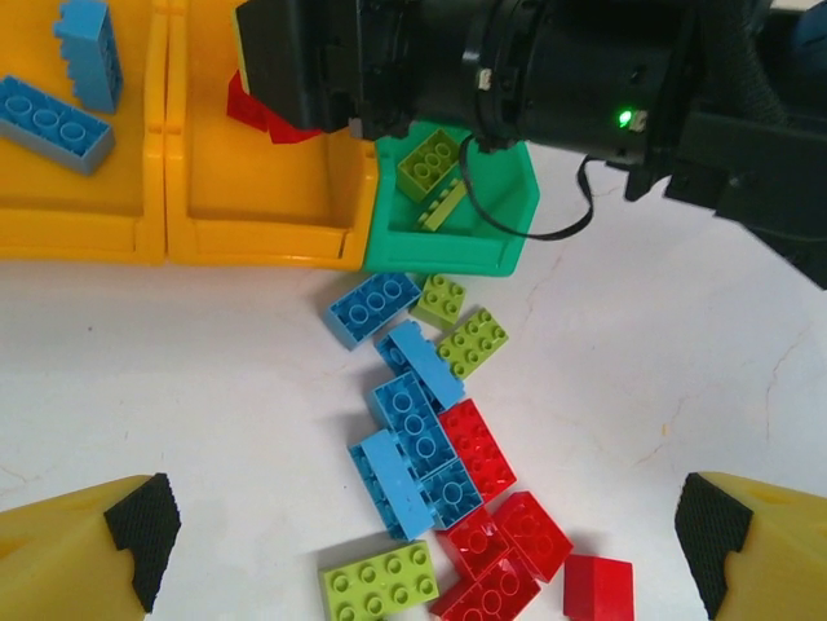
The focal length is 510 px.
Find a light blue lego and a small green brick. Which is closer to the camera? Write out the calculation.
Light blue lego: at (47, 126), depth ≈ 31.3 cm
Small green brick: at (481, 335), depth ≈ 38.4 cm
Depths: 31.3 < 38.4
Closer to the camera: light blue lego
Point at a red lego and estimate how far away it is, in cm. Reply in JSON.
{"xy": [521, 518], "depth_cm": 32.9}
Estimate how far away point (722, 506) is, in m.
0.080
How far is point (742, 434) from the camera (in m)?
0.462
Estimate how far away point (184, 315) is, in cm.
32.0
